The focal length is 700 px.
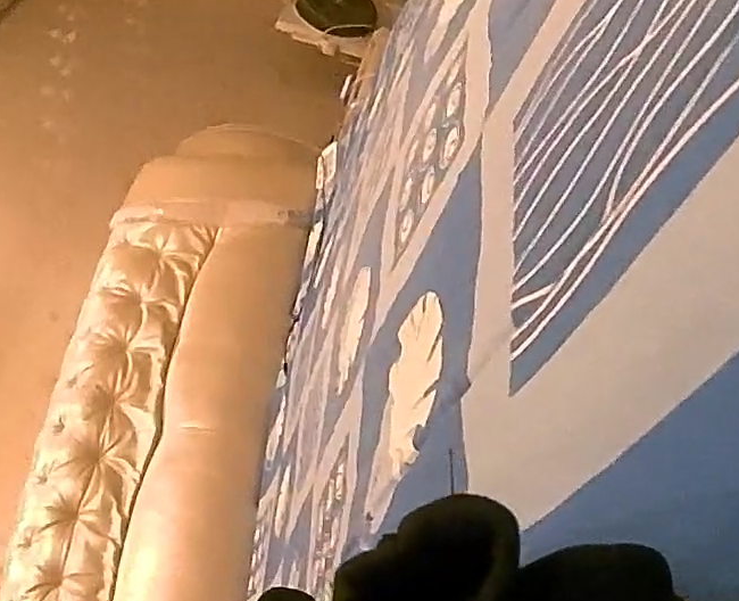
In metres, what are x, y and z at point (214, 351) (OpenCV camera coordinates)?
(-0.354, 0.103, 1.564)

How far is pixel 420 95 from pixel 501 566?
0.587m

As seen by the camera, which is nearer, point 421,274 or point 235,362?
point 421,274

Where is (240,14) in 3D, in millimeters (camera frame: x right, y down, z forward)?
(-612, -1250, 2852)

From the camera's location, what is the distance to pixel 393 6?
9.147ft

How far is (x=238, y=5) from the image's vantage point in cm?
290.1

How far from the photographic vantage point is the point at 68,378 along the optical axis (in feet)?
5.194

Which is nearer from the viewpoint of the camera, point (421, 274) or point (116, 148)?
point (421, 274)

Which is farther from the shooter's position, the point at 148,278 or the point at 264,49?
the point at 264,49

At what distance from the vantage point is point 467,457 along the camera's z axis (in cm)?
24.7

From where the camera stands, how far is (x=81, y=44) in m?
2.619

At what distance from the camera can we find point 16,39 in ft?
8.524

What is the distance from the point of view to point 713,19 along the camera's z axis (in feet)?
0.512

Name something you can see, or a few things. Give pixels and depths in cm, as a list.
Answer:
- padded cream headboard [113,414]: 149.2 cm
- black pants [476,597]: 9.1 cm

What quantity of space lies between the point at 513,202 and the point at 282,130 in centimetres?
226.4

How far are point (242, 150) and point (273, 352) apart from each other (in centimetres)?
71.0

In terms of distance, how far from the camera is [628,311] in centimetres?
16.4

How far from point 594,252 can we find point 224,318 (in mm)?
1485
